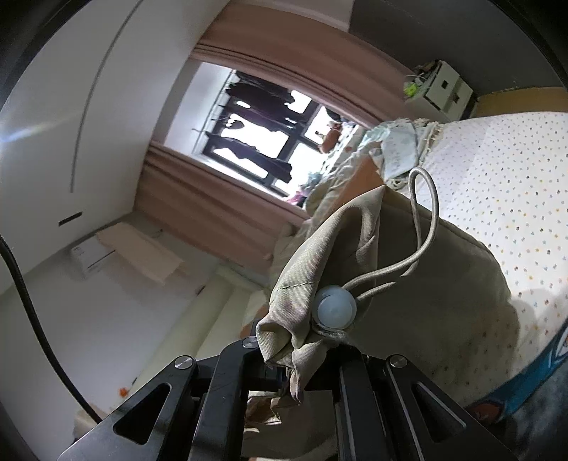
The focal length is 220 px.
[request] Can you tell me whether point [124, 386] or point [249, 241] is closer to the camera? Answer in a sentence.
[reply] It's point [124, 386].
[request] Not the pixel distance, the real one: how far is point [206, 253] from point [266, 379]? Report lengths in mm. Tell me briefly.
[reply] About 2355 mm.
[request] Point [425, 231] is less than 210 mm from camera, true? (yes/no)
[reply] Yes
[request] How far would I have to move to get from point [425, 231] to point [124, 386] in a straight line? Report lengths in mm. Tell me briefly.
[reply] Roughly 1888 mm.
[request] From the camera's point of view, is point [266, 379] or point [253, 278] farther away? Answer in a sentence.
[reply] The more distant is point [253, 278].
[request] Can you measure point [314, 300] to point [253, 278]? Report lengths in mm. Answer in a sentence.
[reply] My estimate is 2206 mm.
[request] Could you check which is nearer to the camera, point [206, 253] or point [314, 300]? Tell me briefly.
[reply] point [314, 300]
